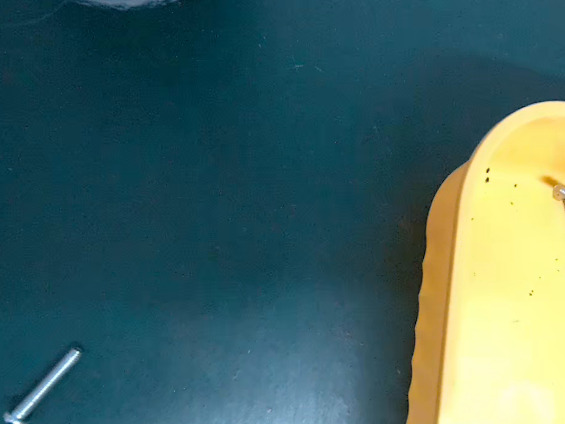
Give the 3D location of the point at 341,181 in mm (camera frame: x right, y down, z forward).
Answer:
(30, -14, 205)

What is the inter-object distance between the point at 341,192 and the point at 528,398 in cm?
14.8

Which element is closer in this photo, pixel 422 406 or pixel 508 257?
pixel 422 406

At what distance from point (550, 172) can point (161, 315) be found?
0.208 meters

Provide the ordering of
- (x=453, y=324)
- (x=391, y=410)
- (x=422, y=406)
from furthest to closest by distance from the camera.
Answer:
(x=391, y=410) > (x=422, y=406) > (x=453, y=324)

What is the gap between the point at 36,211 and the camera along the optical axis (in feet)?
0.661

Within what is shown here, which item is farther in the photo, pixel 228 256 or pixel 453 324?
pixel 228 256

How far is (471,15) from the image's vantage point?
0.709 feet

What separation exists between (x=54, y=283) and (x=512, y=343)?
21.8 cm

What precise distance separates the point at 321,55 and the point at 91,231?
0.129m

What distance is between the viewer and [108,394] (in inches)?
7.63

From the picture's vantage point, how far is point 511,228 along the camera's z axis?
0.664 feet

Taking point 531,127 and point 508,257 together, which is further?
point 508,257

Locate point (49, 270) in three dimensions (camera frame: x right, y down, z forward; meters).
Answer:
(-0.092, 0.024, 0.199)

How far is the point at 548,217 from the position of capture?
0.667 ft

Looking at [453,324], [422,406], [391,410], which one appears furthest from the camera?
[391,410]

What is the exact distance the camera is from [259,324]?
0.197 meters

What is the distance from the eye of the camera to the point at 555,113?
147 millimetres

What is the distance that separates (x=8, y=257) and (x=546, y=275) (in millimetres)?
254

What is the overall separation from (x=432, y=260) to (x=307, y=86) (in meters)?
0.101

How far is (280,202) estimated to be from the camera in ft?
0.668

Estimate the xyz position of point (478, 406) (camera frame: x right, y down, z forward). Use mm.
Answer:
(102, 97, 193)

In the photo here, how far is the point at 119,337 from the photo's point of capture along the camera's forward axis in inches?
7.73
